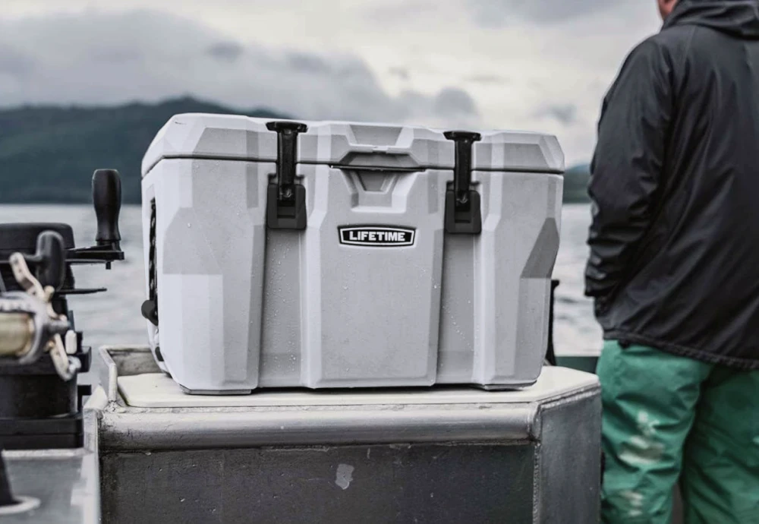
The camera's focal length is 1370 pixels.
**How far away from the viewer does the spot at (677, 369) sit? Tell me briefly.**
2.69 m.

**The boat seat box located at (345, 453) — depth? Tell me briefly.**
2.34 m or so.

**Depth to the black latch located at (285, 183), please. Tell me briefly.**
I'd say 2.33 m.

**How far is it from the jacket sleeve located at (628, 168) over to the cooler located at (348, 254)? Tell me briefly.**
Roughly 0.65 m in a straight line.

**depth of the cooler located at (348, 254)
Tell me briefly.**
I'd estimate 2.35 m.

**Report the point-to-point distance between the cooler lid located at (348, 143) and the black latch located at (285, 183). Tell me briefly.**
They're about 0.13 m apart.

